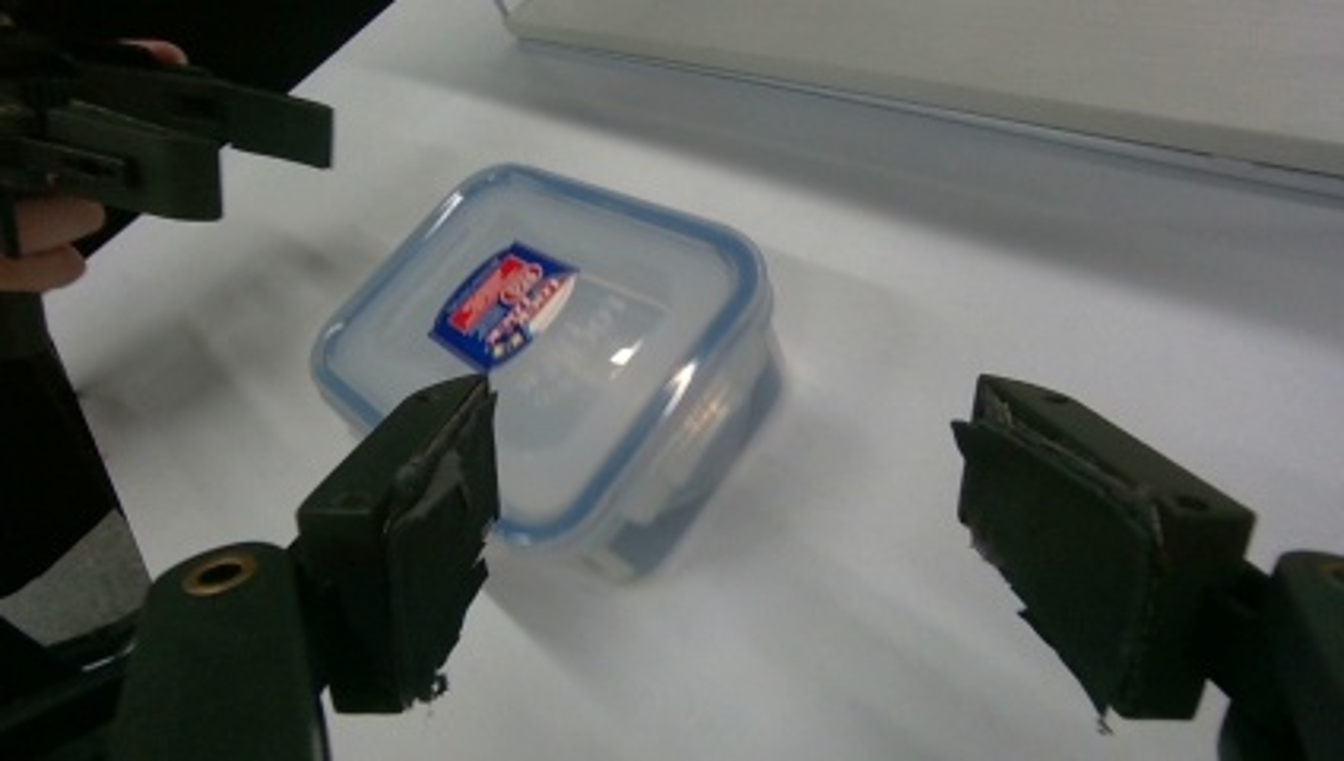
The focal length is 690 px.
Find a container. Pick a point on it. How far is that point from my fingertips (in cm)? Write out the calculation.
Where the fingertips would meet: pixel (724, 433), depth: about 11.2 cm
Container: pixel (556, 286), depth: about 17.7 cm
Forward = object depth - fingertip depth = 17.7 - 11.2 = 6.5 cm
Right of the fingertips: about -3.8 cm
Down from the fingertips: about -3.3 cm
Distance = sqrt(forward^2 + right^2 + down^2) = sqrt(6.5^2 + (-3.8)^2 + (-3.3)^2) = 8.2 cm
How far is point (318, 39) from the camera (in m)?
0.540
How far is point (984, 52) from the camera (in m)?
0.223
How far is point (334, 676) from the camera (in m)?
0.070
